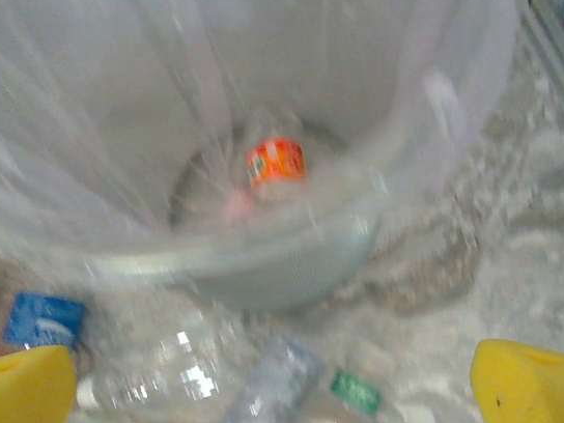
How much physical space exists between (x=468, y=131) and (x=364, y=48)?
177 mm

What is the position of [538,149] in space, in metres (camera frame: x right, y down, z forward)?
(0.261, -0.063, 0.417)

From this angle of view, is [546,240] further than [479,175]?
No

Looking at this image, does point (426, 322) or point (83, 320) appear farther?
point (83, 320)

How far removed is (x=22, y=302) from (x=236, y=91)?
282 millimetres

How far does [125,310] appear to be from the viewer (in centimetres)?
41.2

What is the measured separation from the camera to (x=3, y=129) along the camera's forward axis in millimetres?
203

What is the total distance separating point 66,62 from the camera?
257 millimetres

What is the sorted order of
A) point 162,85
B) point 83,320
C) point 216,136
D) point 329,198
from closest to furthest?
point 329,198
point 162,85
point 83,320
point 216,136

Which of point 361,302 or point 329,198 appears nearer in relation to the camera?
point 329,198

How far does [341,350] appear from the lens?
0.37m

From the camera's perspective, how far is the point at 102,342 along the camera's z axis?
40.2 centimetres

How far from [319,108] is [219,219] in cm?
15.4

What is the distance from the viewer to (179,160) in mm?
468

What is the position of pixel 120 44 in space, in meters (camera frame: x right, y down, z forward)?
(-0.116, -0.121, 0.285)

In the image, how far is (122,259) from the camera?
128 millimetres

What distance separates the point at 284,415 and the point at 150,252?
0.26 m

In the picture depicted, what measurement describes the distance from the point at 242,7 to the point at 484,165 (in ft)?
0.93

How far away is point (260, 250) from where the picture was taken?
12.8 cm

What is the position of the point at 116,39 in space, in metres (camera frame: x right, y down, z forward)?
(-0.118, -0.122, 0.282)

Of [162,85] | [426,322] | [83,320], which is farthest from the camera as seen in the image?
[83,320]

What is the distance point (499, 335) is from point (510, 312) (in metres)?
0.02

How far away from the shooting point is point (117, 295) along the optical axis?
41.9 cm
